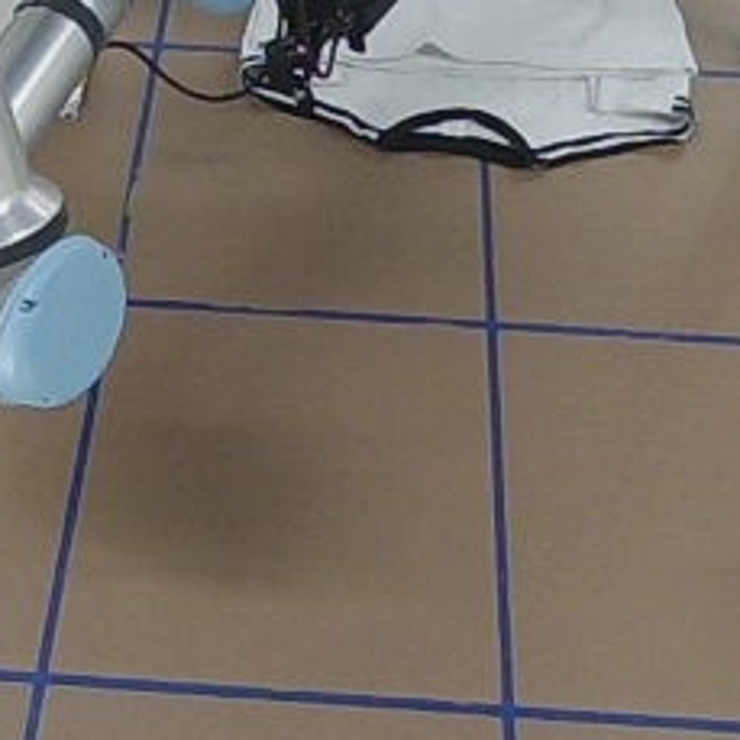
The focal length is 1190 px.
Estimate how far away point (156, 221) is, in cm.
131.3
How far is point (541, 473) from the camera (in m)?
1.14
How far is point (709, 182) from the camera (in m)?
1.35
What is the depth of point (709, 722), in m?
1.00
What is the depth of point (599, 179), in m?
1.35
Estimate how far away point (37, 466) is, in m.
1.14
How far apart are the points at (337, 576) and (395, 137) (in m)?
0.55
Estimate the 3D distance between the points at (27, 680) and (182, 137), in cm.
65.2
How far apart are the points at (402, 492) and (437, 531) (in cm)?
5.1
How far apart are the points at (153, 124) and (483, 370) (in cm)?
49.3
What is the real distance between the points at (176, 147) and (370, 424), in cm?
42.8
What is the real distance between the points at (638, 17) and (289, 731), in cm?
98.3
